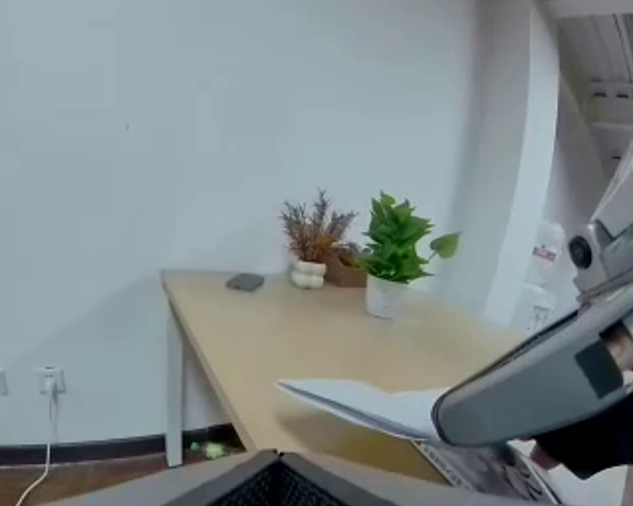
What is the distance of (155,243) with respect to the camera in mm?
803

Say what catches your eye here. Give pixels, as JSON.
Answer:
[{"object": "book", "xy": [366, 399]}]

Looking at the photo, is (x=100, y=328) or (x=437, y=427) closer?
(x=437, y=427)

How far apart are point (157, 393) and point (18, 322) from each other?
1.672 ft

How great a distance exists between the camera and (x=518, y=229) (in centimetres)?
158.6

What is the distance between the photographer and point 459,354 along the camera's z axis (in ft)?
1.903

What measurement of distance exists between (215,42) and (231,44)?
4.9 cm

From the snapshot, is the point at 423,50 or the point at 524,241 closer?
the point at 423,50

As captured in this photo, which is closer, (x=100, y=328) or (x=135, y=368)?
(x=100, y=328)

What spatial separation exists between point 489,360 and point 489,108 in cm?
160.4

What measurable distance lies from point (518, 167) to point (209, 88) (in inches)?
59.57

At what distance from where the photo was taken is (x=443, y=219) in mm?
1550

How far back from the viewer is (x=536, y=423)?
90 millimetres

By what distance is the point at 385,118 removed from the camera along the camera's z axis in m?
1.208

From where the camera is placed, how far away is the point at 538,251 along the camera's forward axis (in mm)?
1969

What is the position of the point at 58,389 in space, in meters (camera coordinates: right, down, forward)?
(-0.809, 0.406, 0.669)

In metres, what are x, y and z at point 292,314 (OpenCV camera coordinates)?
(-0.050, 0.131, 0.631)

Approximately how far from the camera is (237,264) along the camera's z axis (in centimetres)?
95.8
